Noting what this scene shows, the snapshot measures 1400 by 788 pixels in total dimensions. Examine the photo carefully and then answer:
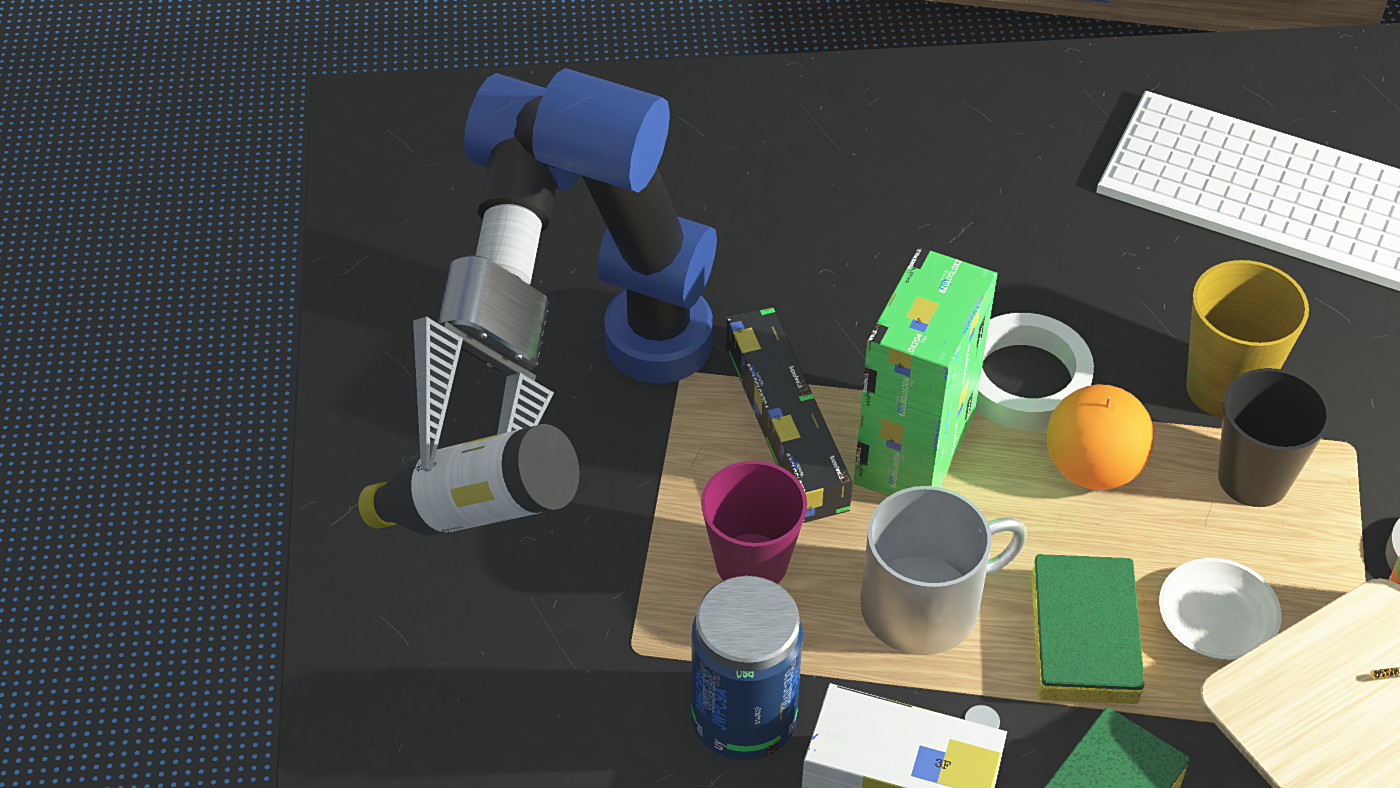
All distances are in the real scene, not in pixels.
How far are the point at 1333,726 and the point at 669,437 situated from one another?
0.547m

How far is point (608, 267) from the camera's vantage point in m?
1.670

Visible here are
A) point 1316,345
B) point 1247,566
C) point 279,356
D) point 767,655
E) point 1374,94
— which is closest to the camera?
point 767,655

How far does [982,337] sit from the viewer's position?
5.339 feet

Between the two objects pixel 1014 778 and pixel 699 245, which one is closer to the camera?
pixel 1014 778

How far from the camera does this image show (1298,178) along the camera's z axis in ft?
6.141

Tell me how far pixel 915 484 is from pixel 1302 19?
1.631m

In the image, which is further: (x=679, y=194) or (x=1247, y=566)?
(x=679, y=194)

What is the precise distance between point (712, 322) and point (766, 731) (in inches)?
15.04

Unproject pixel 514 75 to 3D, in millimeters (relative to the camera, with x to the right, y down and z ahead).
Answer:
(-168, -289, 1974)

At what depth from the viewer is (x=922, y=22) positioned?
127.18 inches

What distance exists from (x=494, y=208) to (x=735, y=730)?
0.395 meters

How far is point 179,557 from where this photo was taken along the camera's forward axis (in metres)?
2.615

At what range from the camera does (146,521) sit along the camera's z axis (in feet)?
8.688

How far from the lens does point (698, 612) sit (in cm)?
145.3

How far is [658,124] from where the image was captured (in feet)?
4.814

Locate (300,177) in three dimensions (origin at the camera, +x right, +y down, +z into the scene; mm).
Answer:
(-554, -300, 3021)

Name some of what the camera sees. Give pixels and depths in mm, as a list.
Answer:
- bowl (1219, 607): 1606 mm
- mug (929, 553): 1630 mm
